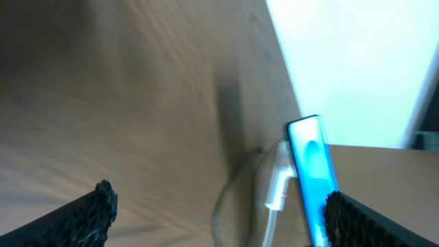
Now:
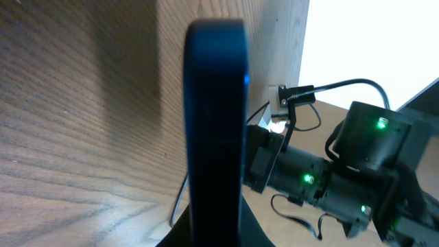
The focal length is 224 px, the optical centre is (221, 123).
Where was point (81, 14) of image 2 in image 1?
[138, 103]
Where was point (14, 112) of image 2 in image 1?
[112, 152]
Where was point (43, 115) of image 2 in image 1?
[123, 154]
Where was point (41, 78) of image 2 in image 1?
[122, 135]
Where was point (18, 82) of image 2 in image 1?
[114, 137]
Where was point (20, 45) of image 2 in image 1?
[116, 120]
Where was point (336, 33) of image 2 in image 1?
[318, 82]
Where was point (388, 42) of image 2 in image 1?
[361, 78]
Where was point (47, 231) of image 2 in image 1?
[123, 234]
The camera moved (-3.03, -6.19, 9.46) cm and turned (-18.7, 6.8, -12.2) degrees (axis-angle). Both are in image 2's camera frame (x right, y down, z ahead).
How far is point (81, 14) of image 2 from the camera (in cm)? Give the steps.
Same point in image 1: (138, 103)
Lens distortion: small
Without the rotation = (138, 103) rotated by (18.7, -6.8, 12.2) degrees = (111, -3)
Disparity in x = 111 - 81 = 30 px
Pixels from centre = 111 - 221 = -110 px
Depth = (focal length · move right - pixels from centre · move ahead) / disparity = (224 · (-3.03) - (-110) · 9.46) / 30 = (-678.72 - (-1040.6)) / 30 = 361.88 / 30 = 12.1 cm
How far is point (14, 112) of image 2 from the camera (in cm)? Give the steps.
Same point in image 1: (112, 152)
Lens distortion: small
Without the rotation = (112, 152) rotated by (18.7, -6.8, 12.2) degrees = (77, 49)
Disparity in x = 77 - 14 = 63 px
Pixels from centre = 77 - 221 = -144 px
Depth = (focal length · move right - pixels from centre · move ahead) / disparity = (224 · (-3.03) - (-144) · 9.46) / 63 = (-678.72 - (-1362.24)) / 63 = 683.52 / 63 = 10.8 cm
